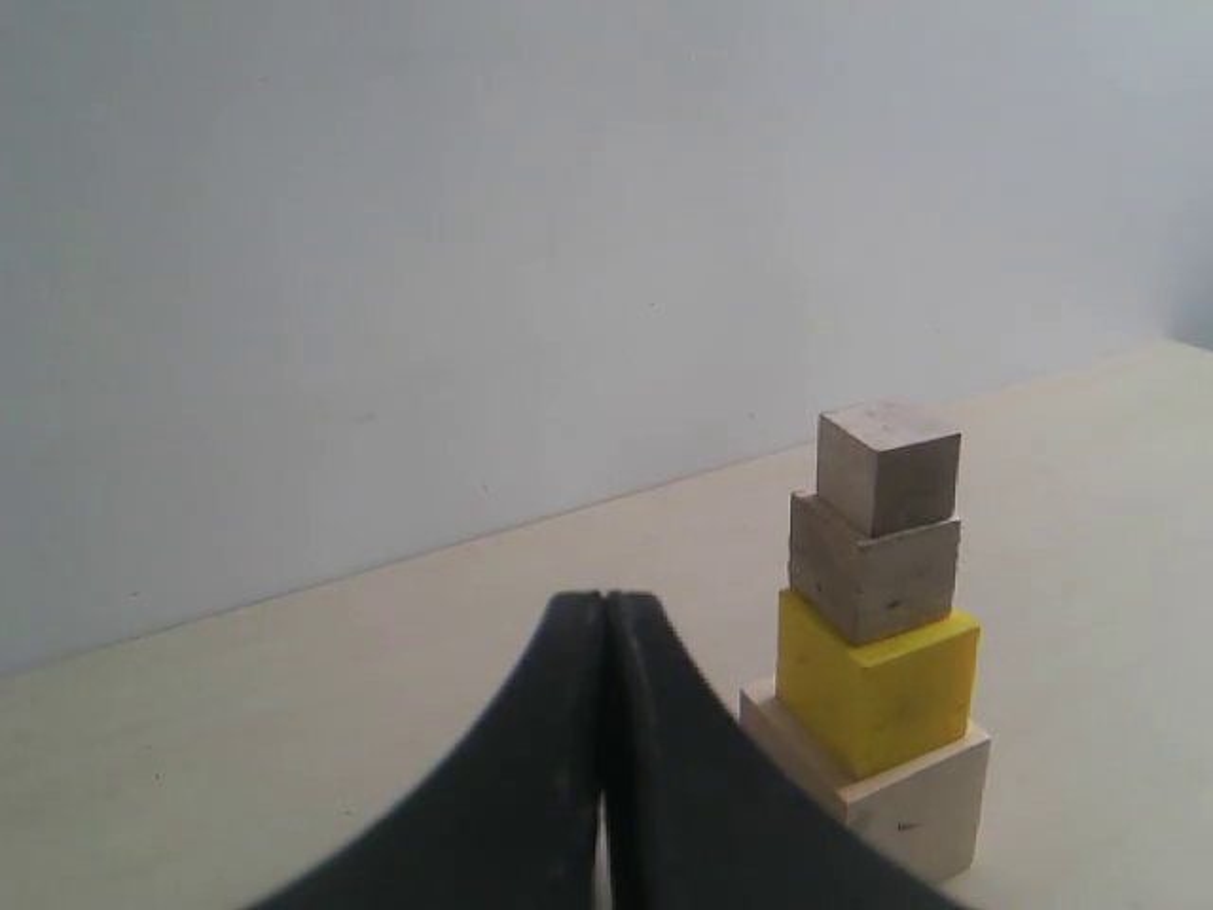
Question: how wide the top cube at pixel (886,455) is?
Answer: The true width of the top cube at pixel (886,455) is 2.1 inches.

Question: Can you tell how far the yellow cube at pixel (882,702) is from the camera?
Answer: In this image, the depth of the yellow cube at pixel (882,702) is roughly 15.1 inches.

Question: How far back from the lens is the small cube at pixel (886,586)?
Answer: Seen from the camera, the small cube at pixel (886,586) lies at a depth of 14.7 inches.

